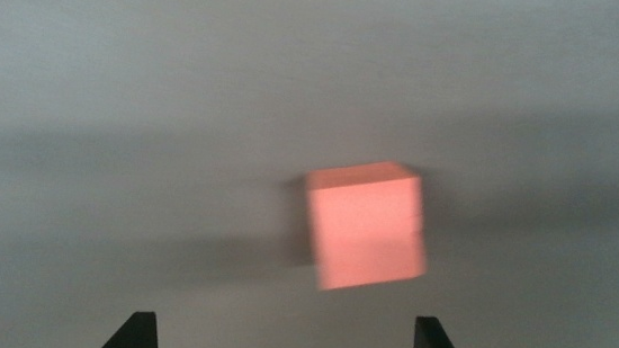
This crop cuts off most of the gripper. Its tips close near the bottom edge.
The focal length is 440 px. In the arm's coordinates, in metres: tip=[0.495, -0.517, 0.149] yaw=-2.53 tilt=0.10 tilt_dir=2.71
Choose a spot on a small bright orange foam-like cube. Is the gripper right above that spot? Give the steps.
Small bright orange foam-like cube: pixel (364, 207)
Going straight down, the gripper lands at: (288, 229)
Offset right in the picture ≈ 0.044 m
Offset up in the picture ≈ 0.026 m
Picture right, in the arm's axes = (cos(yaw), sin(yaw)) = (cos(-2.53), sin(-2.53)) = (-0.819, -0.574)
Picture up, in the arm's axes = (-sin(yaw), cos(yaw)) = (0.574, -0.819)
Move = offset right × picture right + offset up × picture up = 0.044 × (-0.819, -0.574) + 0.026 × (0.574, -0.819) = (-0.021, -0.047) m
Target = tip + move = (0.495, -0.517) + (-0.021, -0.047) = (0.474, -0.564) m
Distance to move = √((-0.021)² + (-0.047)²) = 0.051 m
Lined up (within 0.02 m)? 0.051 ≥ 0.02, so no
